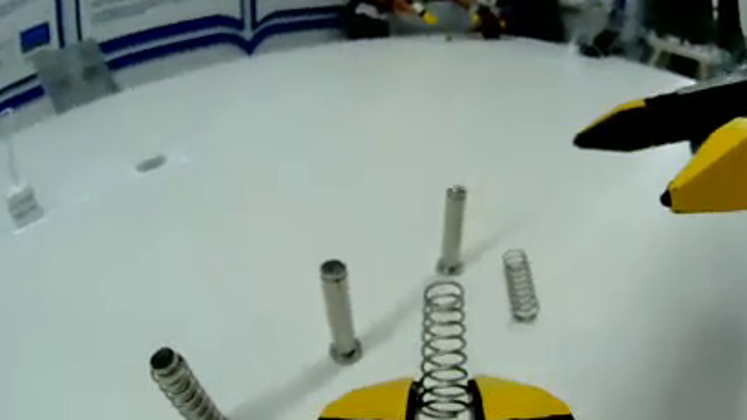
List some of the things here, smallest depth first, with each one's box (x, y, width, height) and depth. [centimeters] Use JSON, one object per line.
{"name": "metal pin with spring", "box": [320, 259, 42, 106], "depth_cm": 17.8}
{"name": "metal pin with spring", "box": [437, 184, 31, 92], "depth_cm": 24.3}

